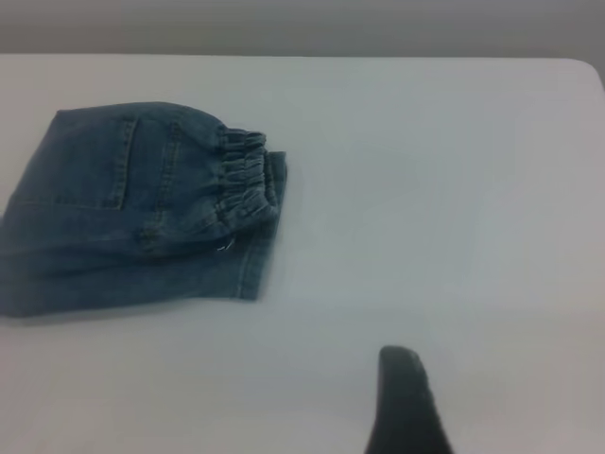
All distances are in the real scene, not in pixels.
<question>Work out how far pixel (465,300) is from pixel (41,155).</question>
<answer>They're about 44.8 cm apart.</answer>
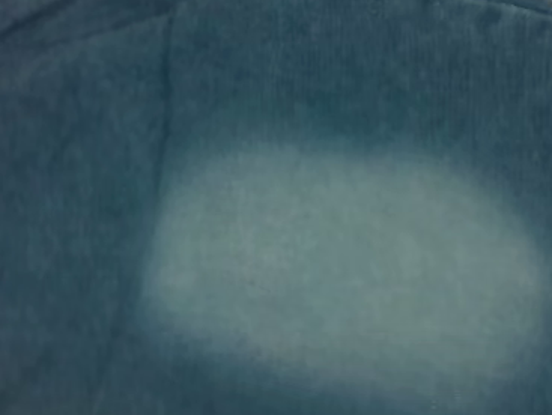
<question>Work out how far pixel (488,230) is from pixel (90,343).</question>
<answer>They're about 17.1 cm apart.</answer>
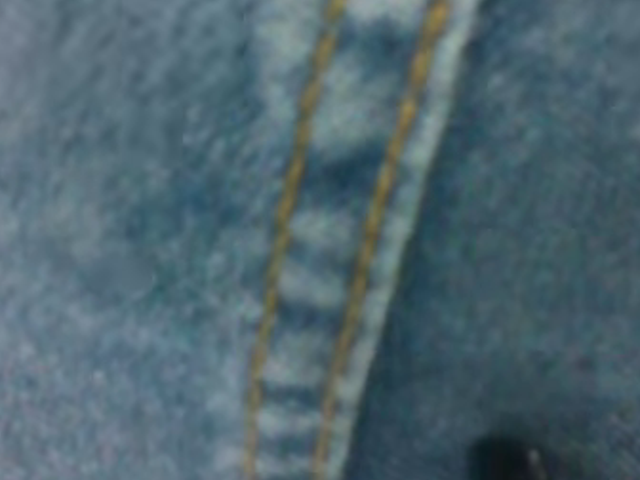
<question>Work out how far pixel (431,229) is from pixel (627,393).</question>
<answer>They're about 2.4 cm apart.</answer>
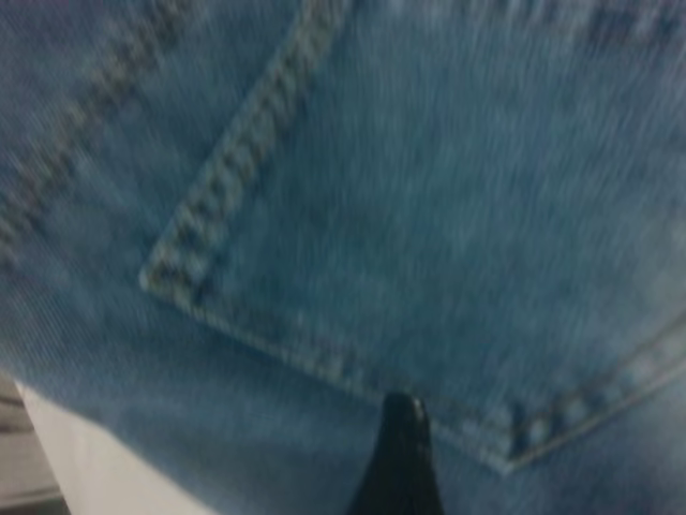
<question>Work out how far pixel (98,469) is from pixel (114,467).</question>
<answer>They're about 2.0 cm apart.</answer>
